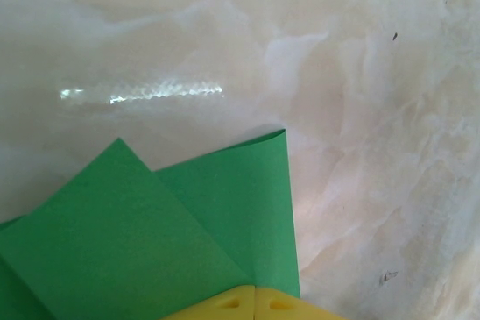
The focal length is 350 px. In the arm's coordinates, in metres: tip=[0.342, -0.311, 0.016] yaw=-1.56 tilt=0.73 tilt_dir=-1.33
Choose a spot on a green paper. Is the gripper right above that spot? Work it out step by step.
Green paper: pixel (122, 258)
Where the gripper would land: (250, 300)
Offset right in the image ≈ -0.034 m
Offset up in the image ≈ 0.027 m
Image right, in the arm's axes = (cos(yaw), sin(yaw)) = (cos(-1.56), sin(-1.56)) = (0.011, -1.000)
Image up, in the arm's axes = (-sin(yaw), cos(yaw)) = (1.000, 0.011)
Move = offset right × image right + offset up × image up = -0.034 × (0.011, -1.000) + 0.027 × (1.000, 0.011) = (0.027, 0.034) m
Target = tip + move = (0.342, -0.311) + (0.027, 0.034) = (0.369, -0.277) m
Distance to move = √(0.027² + 0.034²) = 0.043 m
Lined up (within 0.02 m)? 0.043 ≥ 0.02, so no
